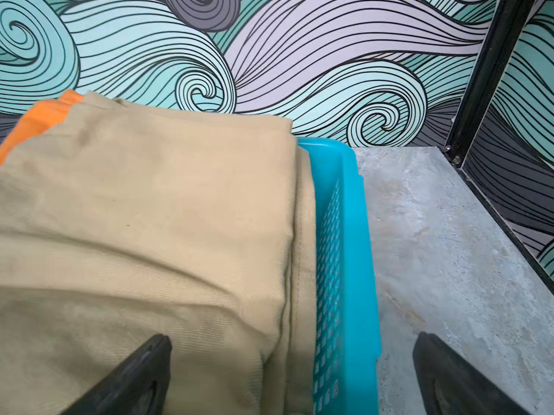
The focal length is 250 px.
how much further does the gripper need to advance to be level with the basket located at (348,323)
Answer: 2.4cm
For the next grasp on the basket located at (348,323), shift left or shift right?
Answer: right
